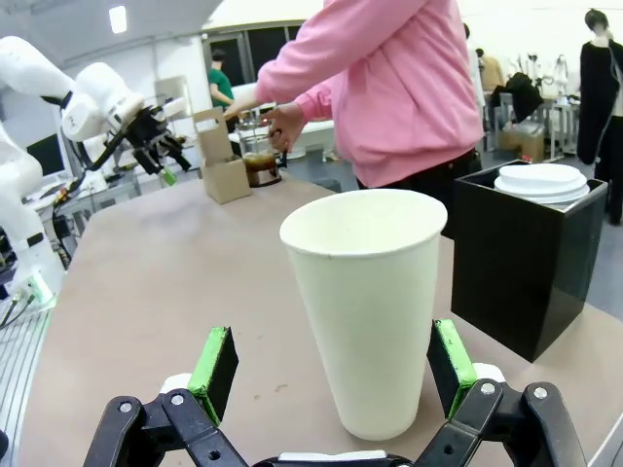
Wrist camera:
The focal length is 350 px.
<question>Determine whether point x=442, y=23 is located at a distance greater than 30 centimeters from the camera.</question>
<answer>Yes.</answer>
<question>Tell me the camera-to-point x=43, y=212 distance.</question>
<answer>188.1 centimeters.</answer>
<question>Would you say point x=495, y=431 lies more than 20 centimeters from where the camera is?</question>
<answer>No.</answer>
